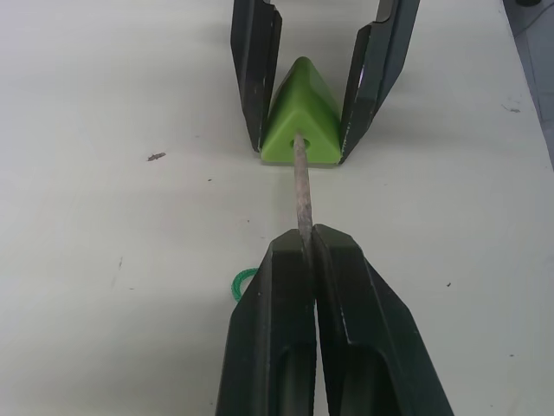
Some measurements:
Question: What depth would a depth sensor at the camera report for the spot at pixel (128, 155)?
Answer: I'd say 5.4 in.

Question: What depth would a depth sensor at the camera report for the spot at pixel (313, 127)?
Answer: I'd say 4.8 in.

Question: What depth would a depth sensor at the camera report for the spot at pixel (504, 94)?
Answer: I'd say 6.0 in.

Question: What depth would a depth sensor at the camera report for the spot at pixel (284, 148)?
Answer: I'd say 5.0 in.

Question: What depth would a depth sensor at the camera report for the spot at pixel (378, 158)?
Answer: I'd say 5.4 in.

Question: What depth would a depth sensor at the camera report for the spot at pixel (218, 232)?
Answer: I'd say 4.8 in.

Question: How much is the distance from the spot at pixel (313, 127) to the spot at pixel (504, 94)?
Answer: 3.8 in or so.

